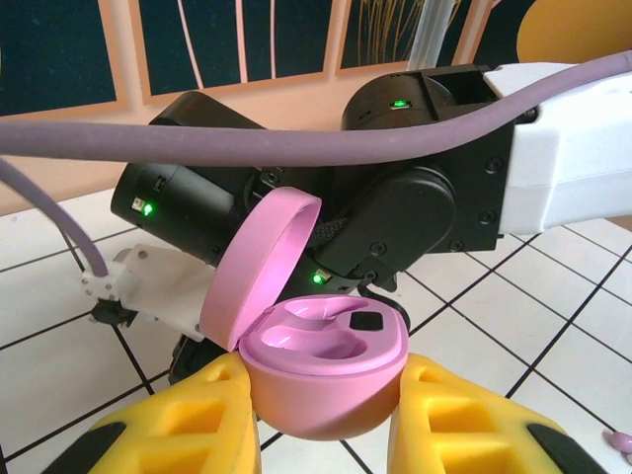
Q1. depth from camera for the spot at (602, 193)
Options: 4 inches | 6 inches | 12 inches | 8 inches
A1. 6 inches

Q2. closest to cam between the spot at (82, 289) and the spot at (629, 125)?
Options: the spot at (629, 125) | the spot at (82, 289)
A2. the spot at (629, 125)

Q3. Could you tell me how far apart the spot at (87, 372) and the spot at (466, 413) really are?
Options: 27 inches | 7 inches | 13 inches | 54 inches
A3. 13 inches

Q4. Identify whichever of the spot at (466, 413) and the spot at (87, 372) lies farther from the camera.
Options: the spot at (87, 372) | the spot at (466, 413)
A4. the spot at (87, 372)

Q5. In this picture, how far from the camera is the spot at (306, 142)?
Options: 2 inches | 4 inches
A5. 4 inches

Q6. Less than 10 inches between the lens and the spot at (450, 336)?
Options: No | Yes
A6. No

